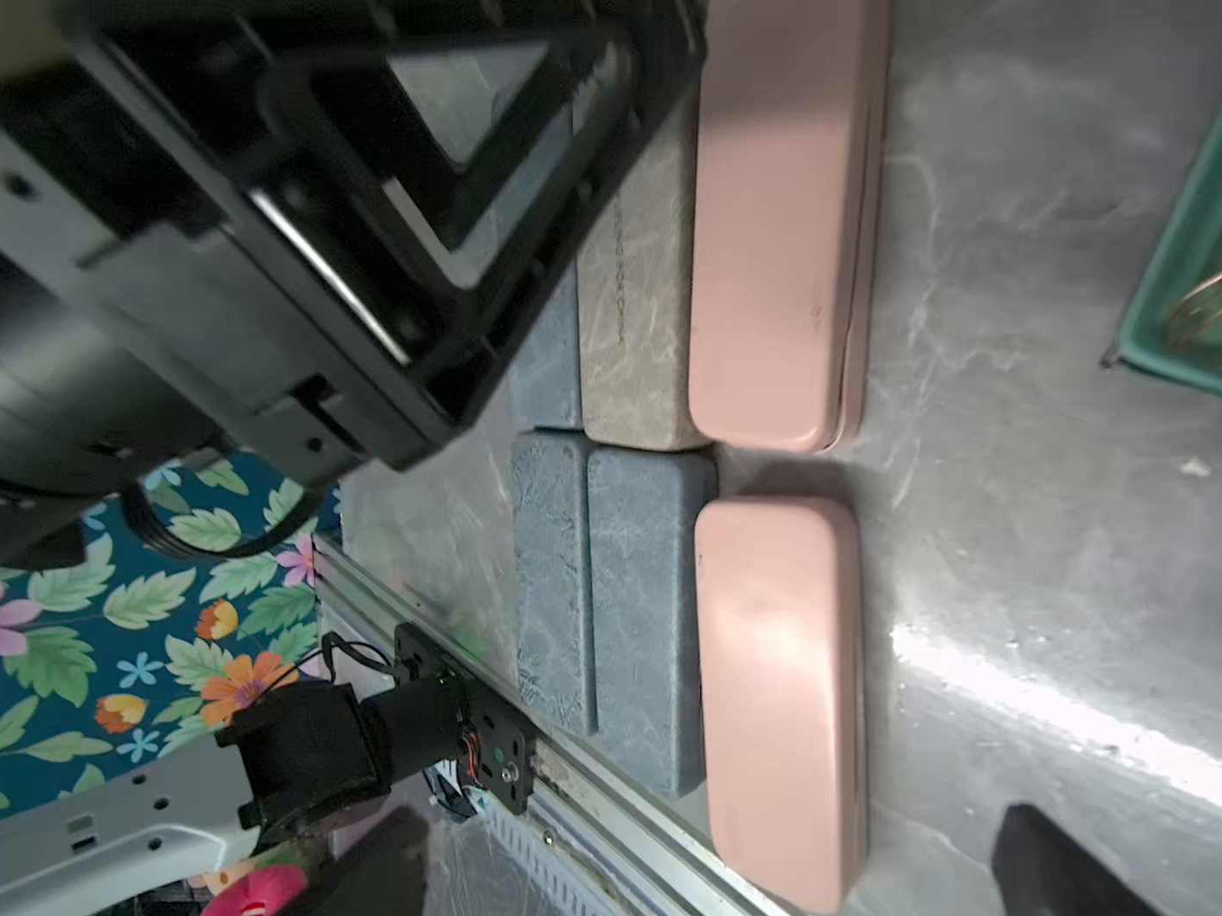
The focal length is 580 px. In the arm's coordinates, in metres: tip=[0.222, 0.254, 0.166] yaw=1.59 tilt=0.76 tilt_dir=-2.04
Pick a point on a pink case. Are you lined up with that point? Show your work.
Pink case: at (777, 590)
Where the gripper would land, going straight down: (970, 609)
Gap right in the image ~ -0.064 m
Gap up in the image ~ 0.001 m
Image right, in the arm's axes = (cos(yaw), sin(yaw)) = (cos(1.59), sin(1.59)) = (-0.019, 1.000)
Image up, in the arm's axes = (-sin(yaw), cos(yaw)) = (-1.000, -0.019)
Move = gap right * image right + gap up * image up = -0.064 * (-0.019, 1.000) + 0.001 * (-1.000, -0.019) = (0.000, -0.064) m
New position = tip + move = (0.222, 0.254) + (0.000, -0.064) = (0.222, 0.190) m
Distance to move = sqrt(0.000**2 + (-0.064)**2) = 0.064 m
Lined up (within 0.02 m)? 0.064 >= 0.02, so no
